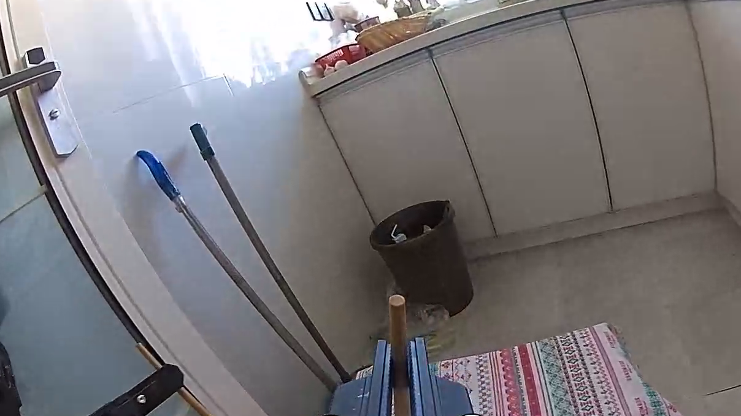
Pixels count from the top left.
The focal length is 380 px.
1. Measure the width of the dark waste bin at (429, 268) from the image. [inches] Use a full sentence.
The true width of the dark waste bin at (429, 268) is 9 inches.
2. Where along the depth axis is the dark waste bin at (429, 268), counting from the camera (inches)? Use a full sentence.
The range from the camera to the dark waste bin at (429, 268) is 41 inches.
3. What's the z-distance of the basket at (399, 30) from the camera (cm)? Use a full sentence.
The basket at (399, 30) has a depth from the camera of 104 centimeters.
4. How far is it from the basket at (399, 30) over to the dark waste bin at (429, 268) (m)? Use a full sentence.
The distance from the basket at (399, 30) to the dark waste bin at (429, 268) is 0.75 meters.
